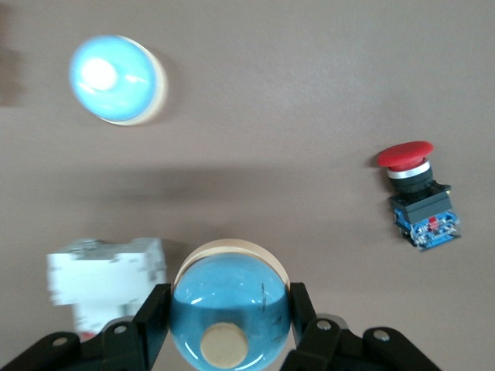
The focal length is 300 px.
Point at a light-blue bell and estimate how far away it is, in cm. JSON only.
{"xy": [119, 83], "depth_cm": 20.0}
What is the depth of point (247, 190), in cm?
24.9
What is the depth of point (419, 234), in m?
0.223
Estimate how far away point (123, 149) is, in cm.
24.6
